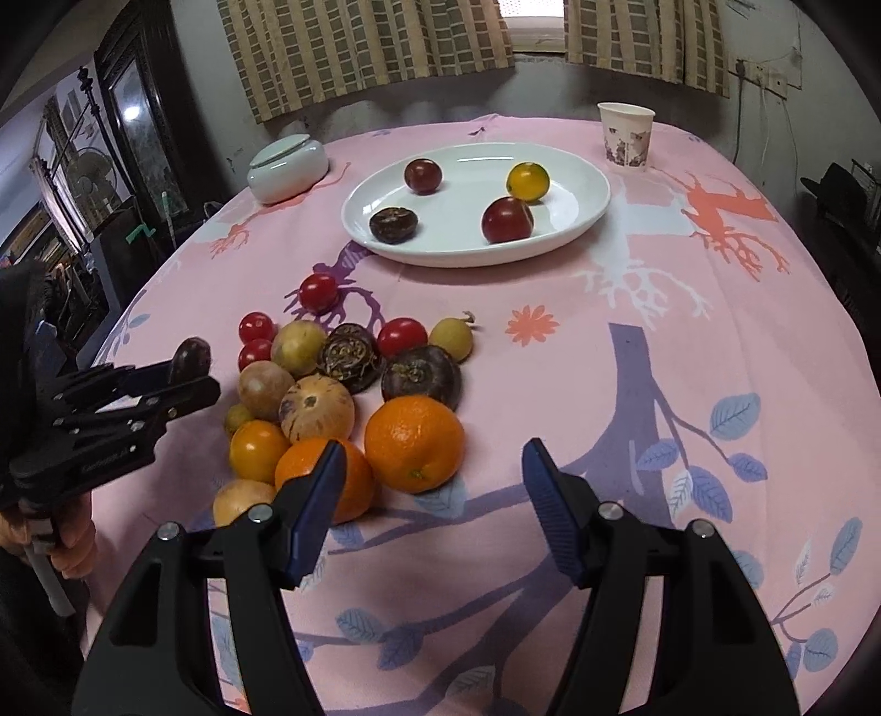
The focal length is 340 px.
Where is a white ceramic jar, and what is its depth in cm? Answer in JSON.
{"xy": [286, 167], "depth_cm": 41.4}
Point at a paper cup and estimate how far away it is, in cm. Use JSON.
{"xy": [625, 123], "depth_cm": 26.8}
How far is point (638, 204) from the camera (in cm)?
26.6
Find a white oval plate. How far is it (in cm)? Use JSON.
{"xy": [447, 239], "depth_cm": 27.5}
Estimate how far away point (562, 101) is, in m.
0.74
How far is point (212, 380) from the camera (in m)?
0.17
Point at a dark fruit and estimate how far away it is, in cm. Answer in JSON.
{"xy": [427, 369], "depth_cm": 17.3}
